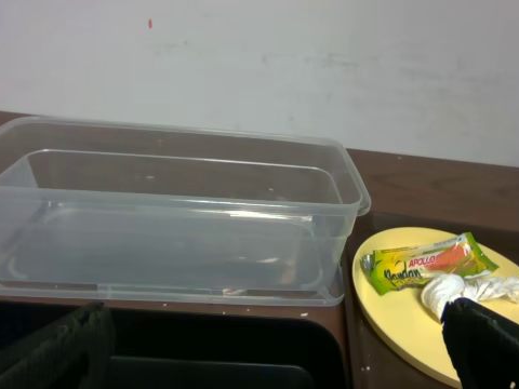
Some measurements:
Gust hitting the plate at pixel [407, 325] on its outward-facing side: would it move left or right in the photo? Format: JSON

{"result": "left"}

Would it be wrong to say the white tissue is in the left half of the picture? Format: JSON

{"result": "yes"}

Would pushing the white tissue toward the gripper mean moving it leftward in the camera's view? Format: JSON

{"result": "yes"}

